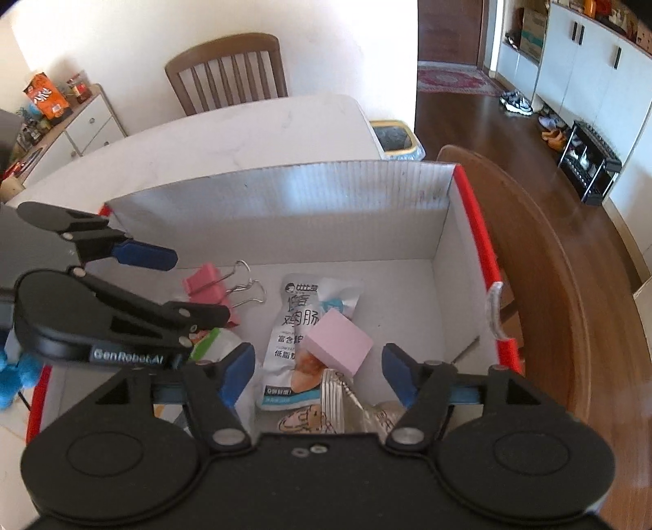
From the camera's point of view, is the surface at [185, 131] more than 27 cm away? Yes.
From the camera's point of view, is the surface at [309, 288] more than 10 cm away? Yes.
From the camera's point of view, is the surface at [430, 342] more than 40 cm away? No.
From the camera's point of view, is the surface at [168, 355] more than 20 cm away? No.
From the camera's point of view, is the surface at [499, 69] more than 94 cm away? Yes.
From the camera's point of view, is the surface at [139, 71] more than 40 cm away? Yes.
